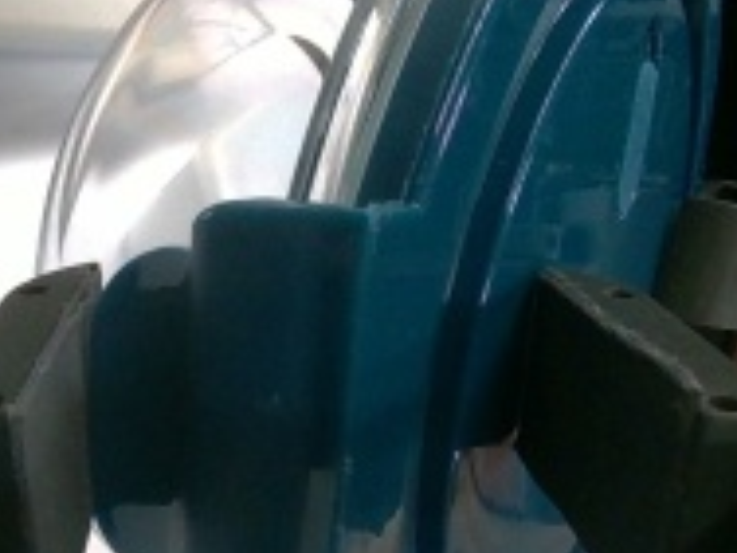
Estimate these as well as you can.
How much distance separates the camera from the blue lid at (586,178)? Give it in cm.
14cm.
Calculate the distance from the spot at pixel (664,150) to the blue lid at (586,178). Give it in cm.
5cm.
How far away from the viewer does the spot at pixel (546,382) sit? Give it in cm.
11cm.
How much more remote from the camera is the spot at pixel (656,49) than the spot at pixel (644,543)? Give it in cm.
8cm.
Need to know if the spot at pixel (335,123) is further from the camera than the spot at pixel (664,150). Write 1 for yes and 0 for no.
0
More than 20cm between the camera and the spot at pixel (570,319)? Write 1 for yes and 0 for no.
0
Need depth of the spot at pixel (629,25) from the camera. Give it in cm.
14cm.
